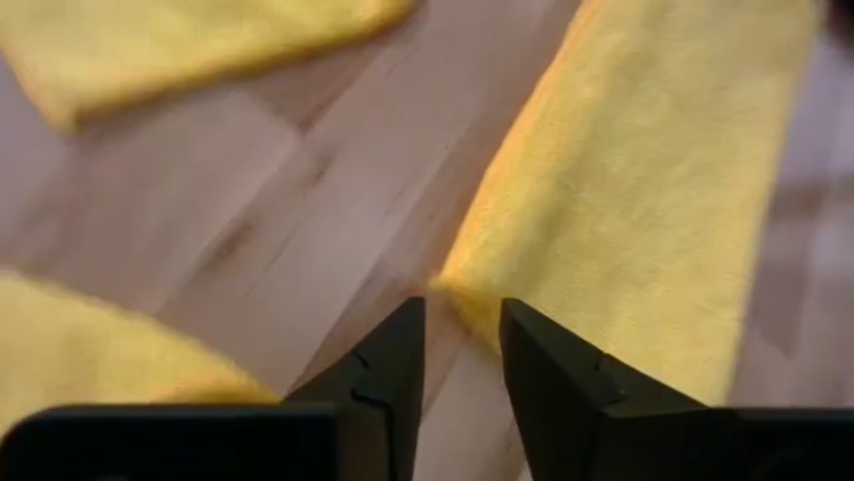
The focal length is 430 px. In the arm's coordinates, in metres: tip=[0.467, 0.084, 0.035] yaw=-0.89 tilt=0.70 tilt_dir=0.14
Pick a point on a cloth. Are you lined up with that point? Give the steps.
Cloth: at (102, 54)
Going straight down, the gripper lands at: (408, 328)
Offset right in the image ≈ -0.098 m
Offset up in the image ≈ 0.076 m
Image right, in the arm's axes = (cos(yaw), sin(yaw)) = (cos(-0.89), sin(-0.89)) = (0.629, -0.777)
Image up, in the arm's axes = (-sin(yaw), cos(yaw)) = (0.777, 0.629)
Move = offset right · image right + offset up · image up = -0.098 · (0.629, -0.777) + 0.076 · (0.777, 0.629) = (-0.003, 0.124) m
New position = tip + move = (0.467, 0.084) + (-0.003, 0.124) = (0.464, 0.208) m
Length of the move = √((-0.003)² + 0.124²) = 0.124 m
Lined up (within 0.02 m)? 0.124 ≥ 0.02, so no
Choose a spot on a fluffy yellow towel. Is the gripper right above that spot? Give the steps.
Fluffy yellow towel: at (611, 222)
Going straight down, the gripper lands at: (408, 328)
Offset right in the image ≈ 0.084 m
Offset up in the image ≈ 0.044 m
Image right, in the arm's axes = (cos(yaw), sin(yaw)) = (cos(-0.89), sin(-0.89)) = (0.629, -0.777)
Image up, in the arm's axes = (-sin(yaw), cos(yaw)) = (0.777, 0.629)
Move = offset right · image right + offset up · image up = 0.084 · (0.629, -0.777) + 0.044 · (0.777, 0.629) = (0.087, -0.038) m
New position = tip + move = (0.467, 0.084) + (0.087, -0.038) = (0.554, 0.046) m
Length of the move = √(0.087² + (-0.038)²) = 0.095 m
Lined up (within 0.02 m)? 0.095 ≥ 0.02, so no
